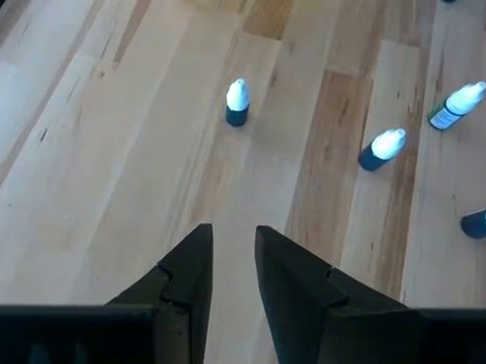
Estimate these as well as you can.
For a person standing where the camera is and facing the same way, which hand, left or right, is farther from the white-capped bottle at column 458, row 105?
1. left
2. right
1

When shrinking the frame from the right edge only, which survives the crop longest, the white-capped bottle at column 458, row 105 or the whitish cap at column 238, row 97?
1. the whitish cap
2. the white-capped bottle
1

